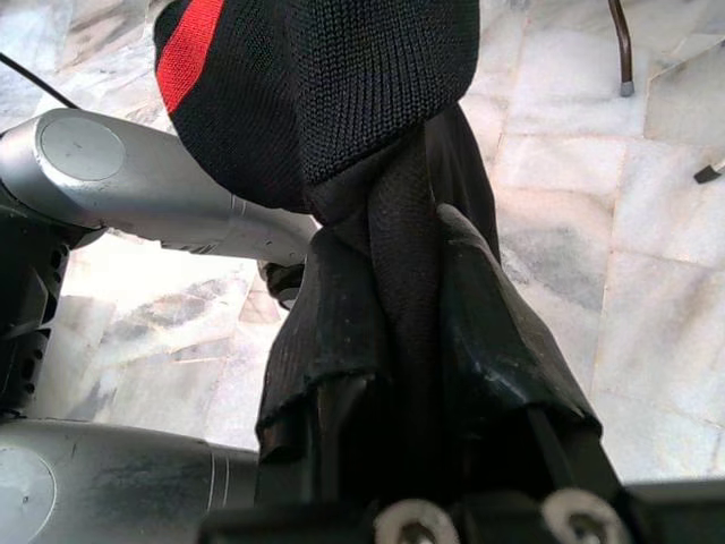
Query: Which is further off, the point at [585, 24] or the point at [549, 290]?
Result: The point at [585, 24]
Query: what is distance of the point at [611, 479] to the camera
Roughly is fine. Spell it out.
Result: Seven centimetres
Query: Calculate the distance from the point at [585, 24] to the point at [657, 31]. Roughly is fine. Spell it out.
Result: Fourteen centimetres
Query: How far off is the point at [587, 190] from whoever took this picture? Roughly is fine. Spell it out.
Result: Eighty-five centimetres
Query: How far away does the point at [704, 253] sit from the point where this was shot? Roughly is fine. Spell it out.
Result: Seventy-six centimetres
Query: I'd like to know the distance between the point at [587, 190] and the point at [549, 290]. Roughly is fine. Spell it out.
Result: Twenty-one centimetres
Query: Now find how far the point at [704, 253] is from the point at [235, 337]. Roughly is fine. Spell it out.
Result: Eighty-eight centimetres
